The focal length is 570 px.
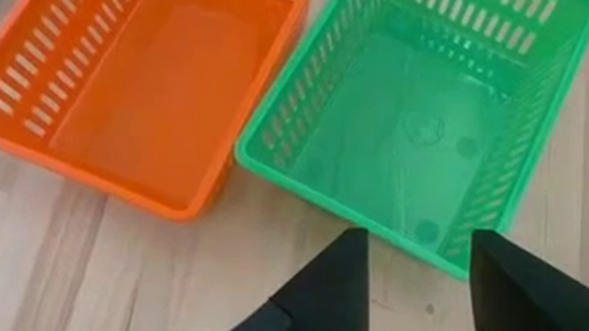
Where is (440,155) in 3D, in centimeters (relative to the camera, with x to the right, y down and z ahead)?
(7.6, -0.5, 28.8)

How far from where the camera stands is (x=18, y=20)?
0.842 feet

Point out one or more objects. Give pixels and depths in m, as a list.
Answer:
- orange basket (138, 40): 0.315 m

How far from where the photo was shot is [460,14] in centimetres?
29.6

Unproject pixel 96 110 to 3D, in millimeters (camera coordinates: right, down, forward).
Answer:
(-99, -28, 301)

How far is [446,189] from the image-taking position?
282 mm

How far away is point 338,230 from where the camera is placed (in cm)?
27.7

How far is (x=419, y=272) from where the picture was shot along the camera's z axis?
268 mm

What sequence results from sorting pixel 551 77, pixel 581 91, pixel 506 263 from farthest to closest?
pixel 581 91, pixel 551 77, pixel 506 263

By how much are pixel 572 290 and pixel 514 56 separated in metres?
0.249

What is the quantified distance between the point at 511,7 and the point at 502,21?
0.035 ft

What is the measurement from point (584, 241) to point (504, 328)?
0.222m

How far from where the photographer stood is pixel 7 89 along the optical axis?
0.864 feet

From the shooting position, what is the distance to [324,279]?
0.267 ft

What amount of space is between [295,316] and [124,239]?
0.224 m

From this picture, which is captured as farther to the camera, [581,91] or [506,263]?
[581,91]

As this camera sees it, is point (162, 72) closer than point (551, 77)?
No

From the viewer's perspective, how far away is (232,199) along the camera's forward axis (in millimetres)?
284
